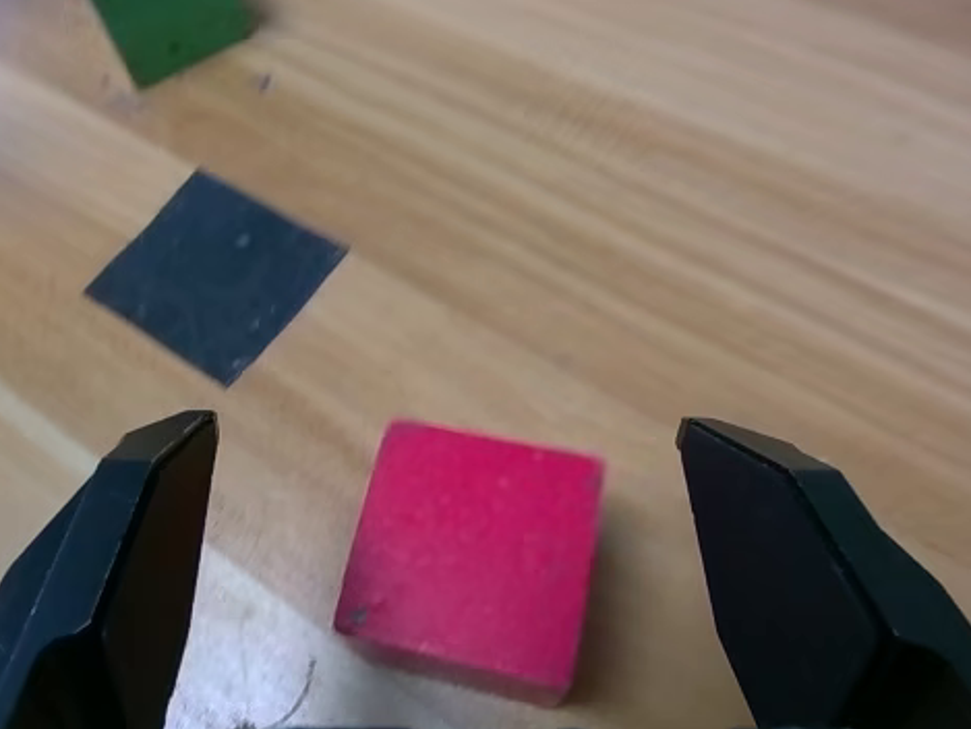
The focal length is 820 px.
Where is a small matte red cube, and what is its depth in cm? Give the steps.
Position in the image: (471, 556)
Edges: (354, 537), (588, 584)
Apparent span = √((588 - 354)² + (584 - 537)²) = 239 px
Real span ≈ 4.0 cm
Depth = focal length · real span / apparent span = 820 · 4.0 / 239 = 13.7 cm
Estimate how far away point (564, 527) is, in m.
0.14
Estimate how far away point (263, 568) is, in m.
0.18
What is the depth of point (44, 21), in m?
0.28
